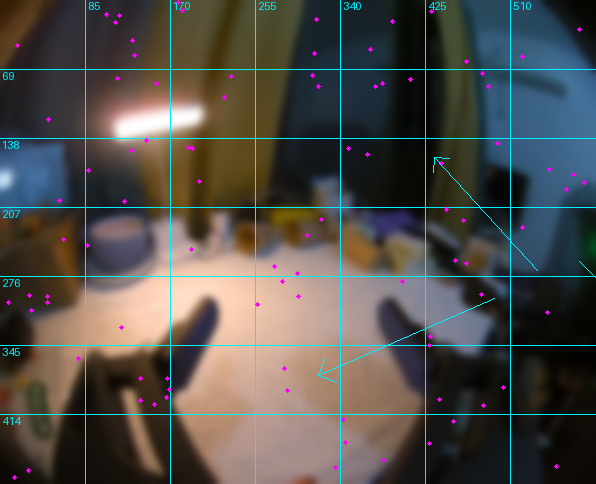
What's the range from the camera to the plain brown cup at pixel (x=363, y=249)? 47.5 cm
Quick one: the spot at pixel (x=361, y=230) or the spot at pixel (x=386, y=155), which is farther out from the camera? the spot at pixel (x=386, y=155)
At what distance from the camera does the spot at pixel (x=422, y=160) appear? 103.4 cm
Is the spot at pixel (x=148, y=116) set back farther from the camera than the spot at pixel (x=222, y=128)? no
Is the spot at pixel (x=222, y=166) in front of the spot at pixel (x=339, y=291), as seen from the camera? no
